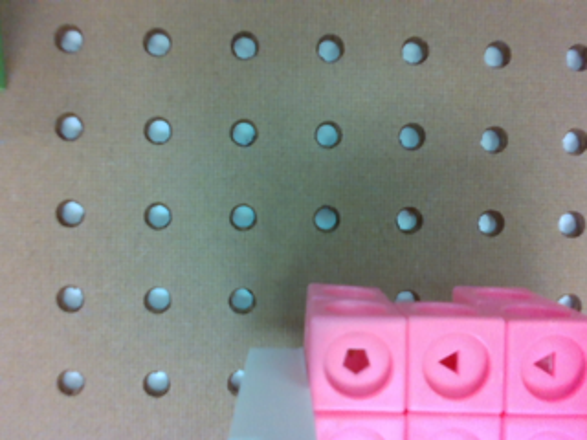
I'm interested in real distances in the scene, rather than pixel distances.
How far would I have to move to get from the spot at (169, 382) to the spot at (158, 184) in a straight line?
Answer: 6.0 cm
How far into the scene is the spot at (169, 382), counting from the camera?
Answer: 17.2 cm
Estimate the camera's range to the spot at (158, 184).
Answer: 16.8 cm
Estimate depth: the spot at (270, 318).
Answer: 17.2 cm
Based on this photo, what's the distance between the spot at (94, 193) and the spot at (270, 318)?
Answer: 6.4 cm
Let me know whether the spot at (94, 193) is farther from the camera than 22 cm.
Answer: No
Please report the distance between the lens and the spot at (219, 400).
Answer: 17.3 cm
